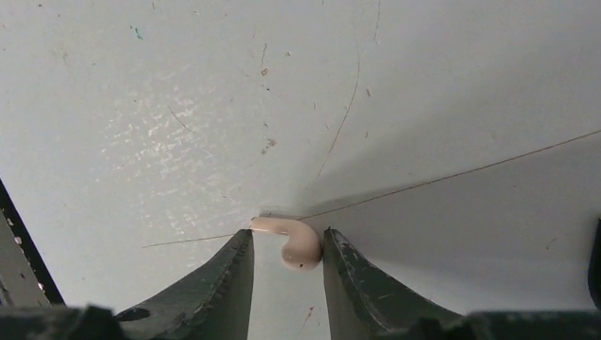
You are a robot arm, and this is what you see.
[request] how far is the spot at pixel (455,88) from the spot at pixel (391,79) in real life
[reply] 1.9 cm
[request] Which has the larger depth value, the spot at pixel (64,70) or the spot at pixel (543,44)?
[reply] The spot at pixel (64,70)
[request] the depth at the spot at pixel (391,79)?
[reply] 12.5 cm
